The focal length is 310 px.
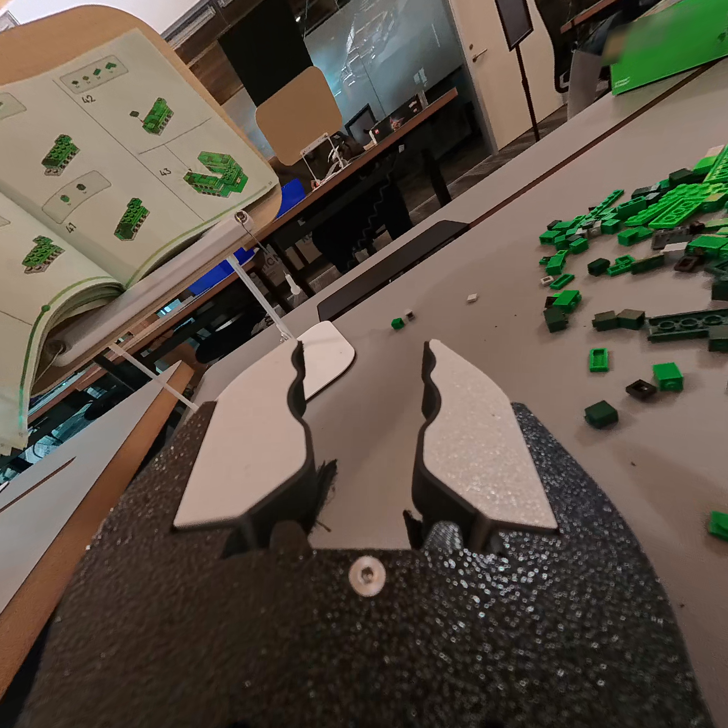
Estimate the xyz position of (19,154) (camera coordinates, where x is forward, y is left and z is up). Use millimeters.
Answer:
(243, 274, 167)

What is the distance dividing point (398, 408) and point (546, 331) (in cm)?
11.6

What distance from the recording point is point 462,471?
0.071 m

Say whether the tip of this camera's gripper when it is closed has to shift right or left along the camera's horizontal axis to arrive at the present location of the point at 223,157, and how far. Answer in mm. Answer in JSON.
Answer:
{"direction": "left", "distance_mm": 144}

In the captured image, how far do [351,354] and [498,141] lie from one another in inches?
172.80

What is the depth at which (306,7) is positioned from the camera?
9.187 ft

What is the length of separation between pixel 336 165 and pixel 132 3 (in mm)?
2689

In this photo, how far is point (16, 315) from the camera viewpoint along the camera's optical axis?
19.8cm

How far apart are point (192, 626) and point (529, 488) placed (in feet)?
0.218

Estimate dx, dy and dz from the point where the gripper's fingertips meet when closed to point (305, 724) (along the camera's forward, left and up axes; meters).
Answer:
(-0.108, 0.008, -0.052)

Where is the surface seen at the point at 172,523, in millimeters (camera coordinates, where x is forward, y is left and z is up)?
(60, 38, -31)

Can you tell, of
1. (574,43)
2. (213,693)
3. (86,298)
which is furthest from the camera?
(574,43)

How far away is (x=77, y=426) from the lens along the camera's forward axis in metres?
2.912

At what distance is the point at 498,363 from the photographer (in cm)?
21.2

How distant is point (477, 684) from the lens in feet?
0.129

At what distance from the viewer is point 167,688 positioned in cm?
3.9

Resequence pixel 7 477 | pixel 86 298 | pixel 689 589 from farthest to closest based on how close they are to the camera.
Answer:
pixel 7 477, pixel 86 298, pixel 689 589

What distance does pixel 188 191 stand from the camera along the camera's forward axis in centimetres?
28.9

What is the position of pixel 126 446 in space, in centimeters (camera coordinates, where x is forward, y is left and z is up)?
(38.5, 29.9, -10.3)

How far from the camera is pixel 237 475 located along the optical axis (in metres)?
0.070

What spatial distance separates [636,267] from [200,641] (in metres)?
0.276

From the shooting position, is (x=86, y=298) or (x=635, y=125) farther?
(x=635, y=125)

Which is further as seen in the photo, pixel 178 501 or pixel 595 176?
pixel 595 176

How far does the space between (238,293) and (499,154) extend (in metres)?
3.471

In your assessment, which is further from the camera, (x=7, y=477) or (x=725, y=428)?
(x=7, y=477)

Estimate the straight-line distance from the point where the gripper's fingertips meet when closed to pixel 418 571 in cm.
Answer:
10.4

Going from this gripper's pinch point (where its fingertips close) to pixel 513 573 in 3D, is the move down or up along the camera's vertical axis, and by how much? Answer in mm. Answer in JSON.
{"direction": "down", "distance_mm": 43}
